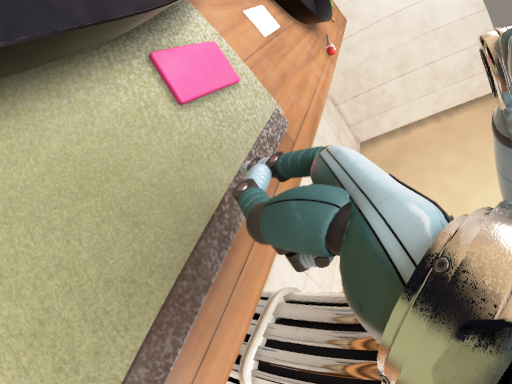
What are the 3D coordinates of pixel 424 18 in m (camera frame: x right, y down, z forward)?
(1.545, -1.591, 1.683)

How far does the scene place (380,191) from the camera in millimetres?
73

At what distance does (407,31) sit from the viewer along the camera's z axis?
72.70 inches

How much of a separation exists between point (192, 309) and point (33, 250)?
0.12 metres

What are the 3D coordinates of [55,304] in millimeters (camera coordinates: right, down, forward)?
(-116, 65, 111)

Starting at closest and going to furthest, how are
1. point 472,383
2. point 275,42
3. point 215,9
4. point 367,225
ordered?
point 472,383 < point 367,225 < point 215,9 < point 275,42

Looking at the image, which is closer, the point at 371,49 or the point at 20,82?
the point at 20,82

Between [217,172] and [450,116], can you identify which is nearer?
[217,172]

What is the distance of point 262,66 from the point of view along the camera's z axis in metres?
0.35

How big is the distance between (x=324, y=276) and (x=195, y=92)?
5.498 ft

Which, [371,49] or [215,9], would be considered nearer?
[215,9]

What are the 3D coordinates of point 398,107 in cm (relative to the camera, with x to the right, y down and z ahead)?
(153.1, -90.8, 243.4)

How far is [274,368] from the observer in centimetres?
37.1

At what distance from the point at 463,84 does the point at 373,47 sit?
1.04m

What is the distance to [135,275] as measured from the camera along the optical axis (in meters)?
0.15

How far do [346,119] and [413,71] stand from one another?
3.130ft

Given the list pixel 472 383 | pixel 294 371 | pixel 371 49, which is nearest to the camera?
pixel 472 383

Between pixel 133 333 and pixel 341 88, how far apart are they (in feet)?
9.39

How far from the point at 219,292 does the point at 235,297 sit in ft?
0.06

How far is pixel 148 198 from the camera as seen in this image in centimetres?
17.7

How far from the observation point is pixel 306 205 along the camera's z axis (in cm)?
8.4

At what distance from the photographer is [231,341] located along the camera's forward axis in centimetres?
19.7

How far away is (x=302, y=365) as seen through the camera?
1.086ft
